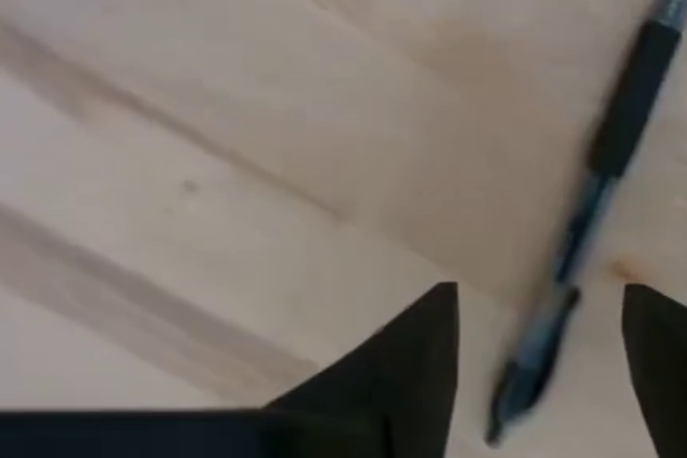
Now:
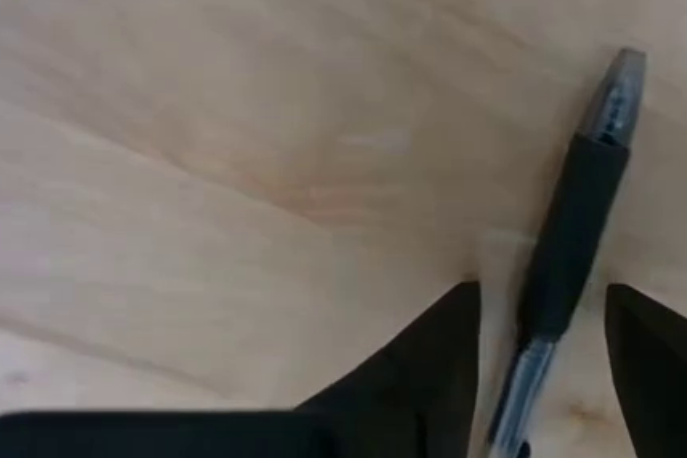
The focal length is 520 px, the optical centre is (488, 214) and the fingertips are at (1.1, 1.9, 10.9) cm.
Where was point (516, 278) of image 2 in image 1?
[586, 133]
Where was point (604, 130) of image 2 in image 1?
[666, 21]
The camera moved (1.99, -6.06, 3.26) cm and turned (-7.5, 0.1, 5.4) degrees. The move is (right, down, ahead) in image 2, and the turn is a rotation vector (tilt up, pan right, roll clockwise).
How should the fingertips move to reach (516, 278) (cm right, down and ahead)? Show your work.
In image 1: (586, 133)
Lens distortion: small
Corrected for the turn = (586, 133) rotated by (7.5, -0.1, -5.4) degrees = (576, 52)
Disparity in y = 52 - 278 = -226 px
Pixels from centre = 52 - 214 = -162 px
Depth = (focal length × move down - pixels from centre × move ahead) / disparity = (520 × (-6.06) - (-162) × 3.26) / (-226) = (-3151.2 - (-528.12)) / (-226) = -2623.08 / (-226) = 11.6 cm
Right of the camera = (x - centre x) × depth / focal length = (516 - 488) × 11.6 / 520 = 0.6 cm
Down from the camera = (y - centre y) × depth / focal length = (278 - 214) × 11.6 / 520 = 1.4 cm
Offset = (right, down, depth) - fingertips = (0.6, 1.4, 11.6) - (1.1, 1.9, 10.9) = (-0.5, -0.5, 0.7) cm
Is that point where the fingertips would close? maybe
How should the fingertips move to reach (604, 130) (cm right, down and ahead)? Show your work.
In image 1: (666, 21)
Lens distortion: small
Corrected for the turn = (666, 21) rotated by (7.5, -0.1, -5.4) degrees = (653, -78)
Disparity in y = -78 - 130 = -208 px
Pixels from centre = -78 - 214 = -292 px
Depth = (focal length × move down - pixels from centre × move ahead) / disparity = (520 × (-6.06) - (-292) × 3.26) / (-208) = (-3151.2 - (-951.92)) / (-208) = -2199.28 / (-208) = 10.6 cm
Right of the camera = (x - centre x) × depth / focal length = (604 - 488) × 10.6 / 520 = 2.4 cm
Down from the camera = (y - centre y) × depth / focal length = (130 - 214) × 10.6 / 520 = -1.7 cm
Offset = (right, down, depth) - fingertips = (2.4, -1.7, 10.6) - (1.1, 1.9, 10.9) = (1.3, -3.6, -0.3) cm
Is that point where the fingertips would close? no
